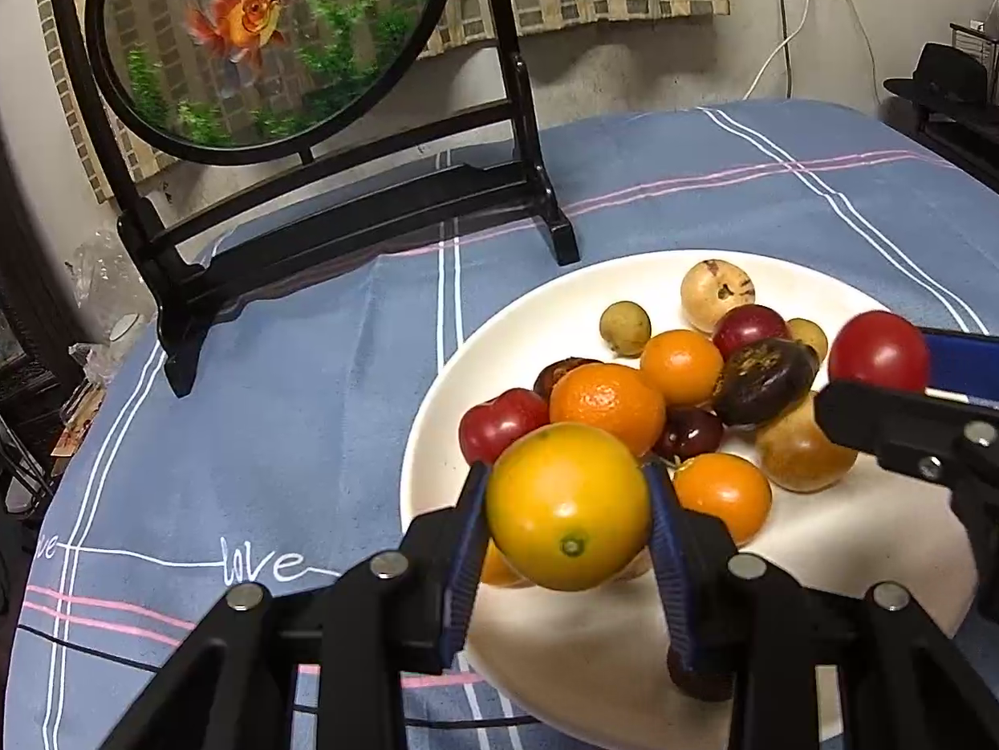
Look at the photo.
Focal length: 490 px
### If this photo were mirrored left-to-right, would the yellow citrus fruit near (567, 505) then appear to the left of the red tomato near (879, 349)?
No.

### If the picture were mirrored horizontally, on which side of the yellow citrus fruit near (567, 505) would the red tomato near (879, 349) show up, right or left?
Left.

